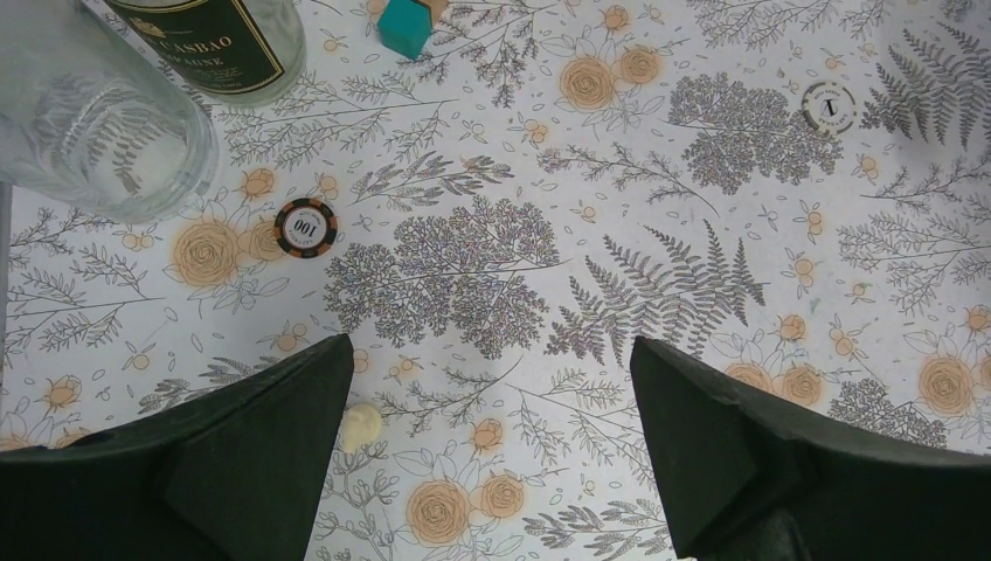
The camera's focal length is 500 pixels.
If a curtain were drawn across the photo starting from the right edge, would the round token @ [304, 221] be hidden before the centre is?
no

To move the round token @ [304, 221] farther from the frame's centre, would a right or left pan of the camera help?
right

